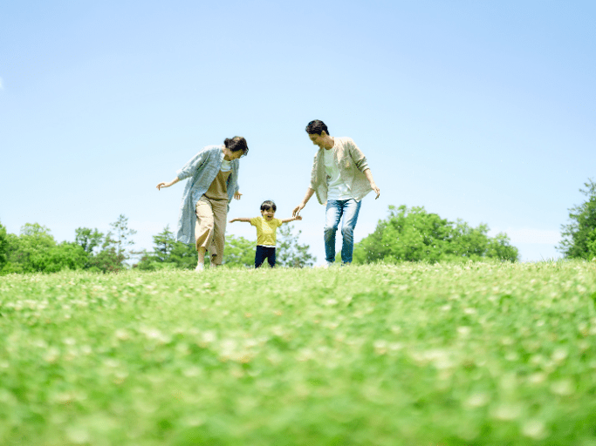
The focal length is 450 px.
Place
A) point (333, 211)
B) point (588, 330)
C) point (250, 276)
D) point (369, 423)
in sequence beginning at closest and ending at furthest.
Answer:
point (369, 423)
point (588, 330)
point (250, 276)
point (333, 211)

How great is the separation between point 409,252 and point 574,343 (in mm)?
50013

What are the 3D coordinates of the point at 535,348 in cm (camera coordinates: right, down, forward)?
(167, 88, 323)

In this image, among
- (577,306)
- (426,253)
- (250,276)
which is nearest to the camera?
(577,306)

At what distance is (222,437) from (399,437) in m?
0.83

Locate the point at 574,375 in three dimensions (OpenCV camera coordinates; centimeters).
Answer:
(171, 94, 283)

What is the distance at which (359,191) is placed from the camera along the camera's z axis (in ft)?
34.9

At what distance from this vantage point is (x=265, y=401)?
2464 millimetres

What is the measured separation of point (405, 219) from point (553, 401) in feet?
178

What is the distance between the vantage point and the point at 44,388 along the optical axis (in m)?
2.85

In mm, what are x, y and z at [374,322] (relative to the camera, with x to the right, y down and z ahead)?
(645, 839, 3829)

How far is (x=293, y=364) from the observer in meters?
2.94

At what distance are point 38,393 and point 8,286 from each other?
5.76 m

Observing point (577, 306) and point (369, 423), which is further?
point (577, 306)

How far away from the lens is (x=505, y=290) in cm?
498

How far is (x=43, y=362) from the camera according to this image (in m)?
3.24

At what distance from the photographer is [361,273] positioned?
7.01 meters

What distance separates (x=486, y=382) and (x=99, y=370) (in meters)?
2.42

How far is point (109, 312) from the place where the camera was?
459 centimetres

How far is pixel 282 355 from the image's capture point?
3.05m

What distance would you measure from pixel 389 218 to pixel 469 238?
33.4 feet

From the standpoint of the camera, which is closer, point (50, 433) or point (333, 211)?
point (50, 433)
